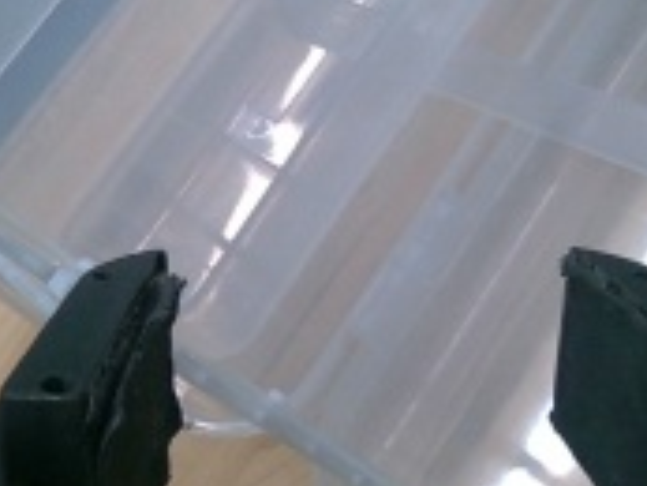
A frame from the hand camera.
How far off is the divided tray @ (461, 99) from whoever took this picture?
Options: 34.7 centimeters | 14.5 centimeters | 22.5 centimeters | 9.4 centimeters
34.7 centimeters
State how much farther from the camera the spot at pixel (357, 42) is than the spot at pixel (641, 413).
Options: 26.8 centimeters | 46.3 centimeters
26.8 centimeters
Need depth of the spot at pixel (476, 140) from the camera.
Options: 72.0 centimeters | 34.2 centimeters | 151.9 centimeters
34.2 centimeters
